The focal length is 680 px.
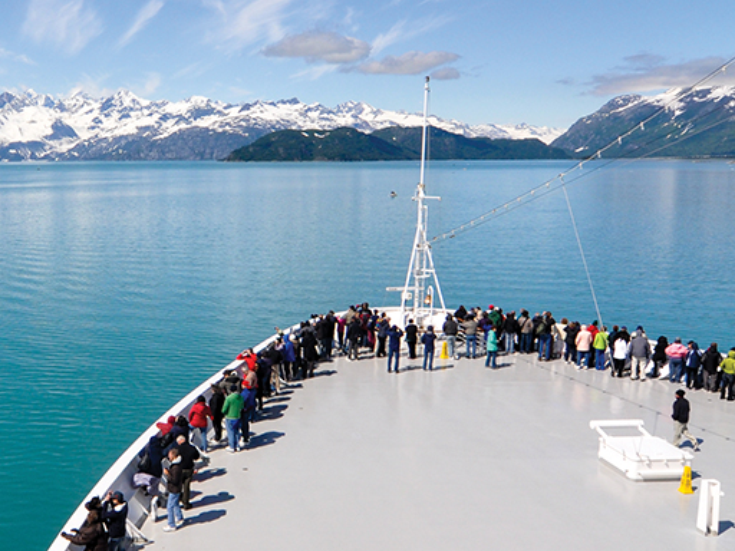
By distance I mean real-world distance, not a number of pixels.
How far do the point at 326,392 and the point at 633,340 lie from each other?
1045 centimetres

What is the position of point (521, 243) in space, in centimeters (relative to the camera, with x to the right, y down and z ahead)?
(1526, -358, 7638)

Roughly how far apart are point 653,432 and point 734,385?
15.9 ft

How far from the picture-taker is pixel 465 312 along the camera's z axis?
30.6 meters

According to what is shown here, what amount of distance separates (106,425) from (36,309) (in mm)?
19953

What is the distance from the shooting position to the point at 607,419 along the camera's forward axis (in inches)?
826

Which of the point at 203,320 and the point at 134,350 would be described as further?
the point at 203,320

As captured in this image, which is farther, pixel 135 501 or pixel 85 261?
pixel 85 261

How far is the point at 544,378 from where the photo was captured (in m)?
25.2

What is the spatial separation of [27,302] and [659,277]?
48.4m

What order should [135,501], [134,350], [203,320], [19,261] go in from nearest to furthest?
[135,501]
[134,350]
[203,320]
[19,261]

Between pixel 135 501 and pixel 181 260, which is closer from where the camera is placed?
pixel 135 501

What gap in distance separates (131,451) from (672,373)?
17.7m

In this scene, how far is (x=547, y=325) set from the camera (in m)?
27.4

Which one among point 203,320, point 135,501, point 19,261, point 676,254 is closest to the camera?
point 135,501

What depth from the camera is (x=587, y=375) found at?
2581 centimetres

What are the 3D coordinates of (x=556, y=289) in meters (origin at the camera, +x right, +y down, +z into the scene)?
(13.08, 0.85, 53.97)

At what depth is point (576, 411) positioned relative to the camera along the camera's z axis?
71.5ft

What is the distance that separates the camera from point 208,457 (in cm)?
1669

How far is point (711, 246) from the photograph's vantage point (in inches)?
3034

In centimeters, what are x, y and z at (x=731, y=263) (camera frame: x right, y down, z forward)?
(3033, -133, 6702)

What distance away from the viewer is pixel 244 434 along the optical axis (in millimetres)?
17426

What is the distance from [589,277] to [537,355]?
3089cm
